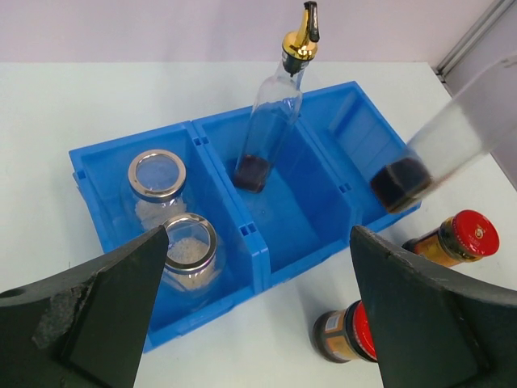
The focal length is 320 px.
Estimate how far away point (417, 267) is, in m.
0.09
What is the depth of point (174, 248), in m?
0.35
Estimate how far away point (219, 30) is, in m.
0.59
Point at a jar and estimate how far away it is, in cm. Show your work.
Location: (465, 238)
Edges: (441, 224), (462, 262)
Size in the image = √((462 - 441)² + (262 - 224)²) = 43 px
Real size ≈ 5.7 cm
Depth = focal length × real size / size in the image = 320 × 5.7 / 43 = 42.4 cm
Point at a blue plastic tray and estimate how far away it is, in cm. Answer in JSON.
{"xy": [280, 230], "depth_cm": 49.9}
